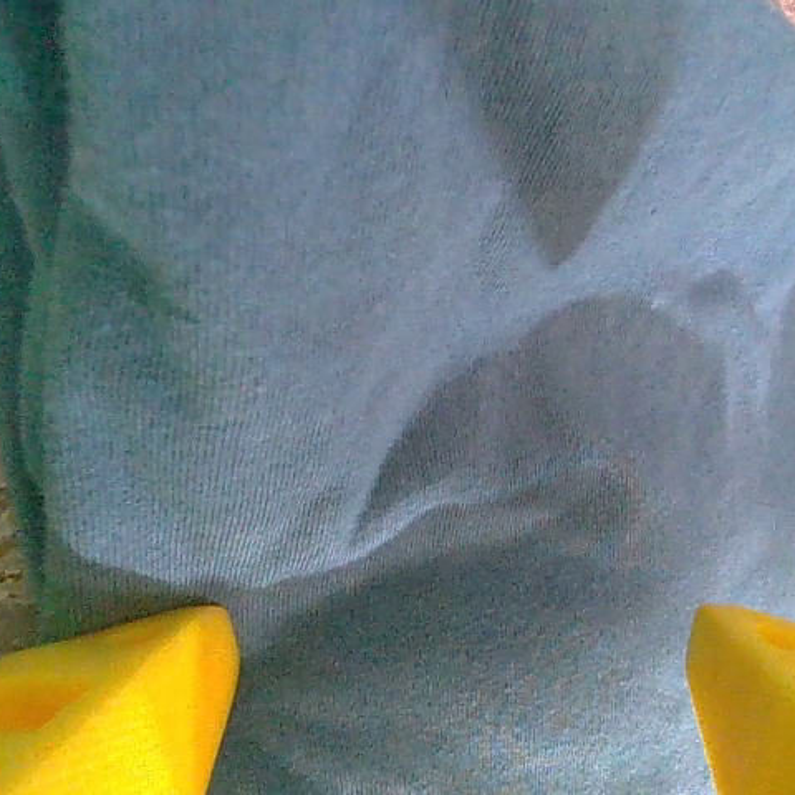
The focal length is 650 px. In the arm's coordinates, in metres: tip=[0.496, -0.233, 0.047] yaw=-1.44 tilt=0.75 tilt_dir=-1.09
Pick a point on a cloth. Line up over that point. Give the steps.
Cloth: pixel (429, 335)
Spot straight below the gripper: (386, 597)
Offset right in the image ≈ 0.012 m
Offset up in the image ≈ 0.042 m
Image right, in the arm's axes = (cos(yaw), sin(yaw)) = (cos(-1.44), sin(-1.44)) = (0.130, -0.991)
Image up, in the arm's axes = (-sin(yaw), cos(yaw)) = (0.991, 0.130)
Move = offset right × image right + offset up × image up = 0.012 × (0.130, -0.991) + 0.042 × (0.991, 0.130) = (0.043, -0.006) m
Goal = tip + move = (0.496, -0.233) + (0.043, -0.006) = (0.539, -0.239) m
Distance to move = √(0.043² + (-0.006)²) = 0.043 m
Already lined up (within 0.02 m)? 0.043 ≥ 0.02, so no
